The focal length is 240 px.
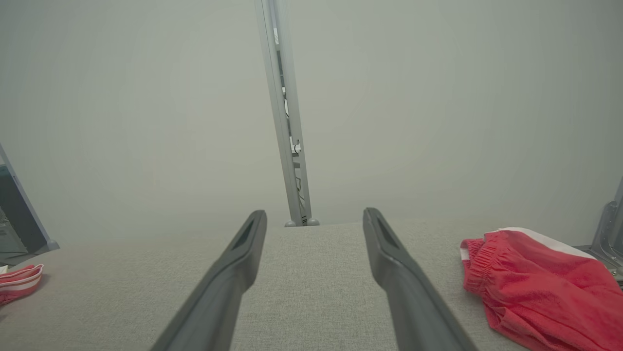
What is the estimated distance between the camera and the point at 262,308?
0.259m

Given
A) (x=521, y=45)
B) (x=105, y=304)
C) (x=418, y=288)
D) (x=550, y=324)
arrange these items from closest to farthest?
(x=418, y=288)
(x=550, y=324)
(x=105, y=304)
(x=521, y=45)

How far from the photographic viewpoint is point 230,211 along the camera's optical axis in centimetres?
74.9

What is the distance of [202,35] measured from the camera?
60.8 centimetres

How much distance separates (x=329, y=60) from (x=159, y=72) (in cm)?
45.8

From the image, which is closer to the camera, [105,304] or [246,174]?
[105,304]

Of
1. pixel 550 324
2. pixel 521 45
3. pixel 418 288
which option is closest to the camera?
pixel 418 288

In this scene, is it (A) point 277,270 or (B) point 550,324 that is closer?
(B) point 550,324

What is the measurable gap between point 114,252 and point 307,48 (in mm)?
627

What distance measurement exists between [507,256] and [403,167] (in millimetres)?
467

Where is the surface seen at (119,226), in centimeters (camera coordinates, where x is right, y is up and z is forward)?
(-62.3, -17.4, 76.1)

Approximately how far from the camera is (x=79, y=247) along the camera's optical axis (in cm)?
51.2

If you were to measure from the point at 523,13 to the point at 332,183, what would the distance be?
0.622m

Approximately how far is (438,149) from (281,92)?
0.460 meters

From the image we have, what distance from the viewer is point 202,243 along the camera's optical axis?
0.427 m

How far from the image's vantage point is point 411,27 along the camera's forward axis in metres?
0.571

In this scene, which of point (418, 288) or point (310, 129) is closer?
point (418, 288)

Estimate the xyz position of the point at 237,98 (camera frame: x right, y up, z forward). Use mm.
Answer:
(-199, 204, 654)

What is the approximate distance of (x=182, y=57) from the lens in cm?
62.3

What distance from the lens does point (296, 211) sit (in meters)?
0.749

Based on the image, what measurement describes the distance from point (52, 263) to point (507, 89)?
1107mm

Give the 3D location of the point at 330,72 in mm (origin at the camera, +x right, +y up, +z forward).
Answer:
(52, 263, 623)

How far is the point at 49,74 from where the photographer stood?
24.29 inches
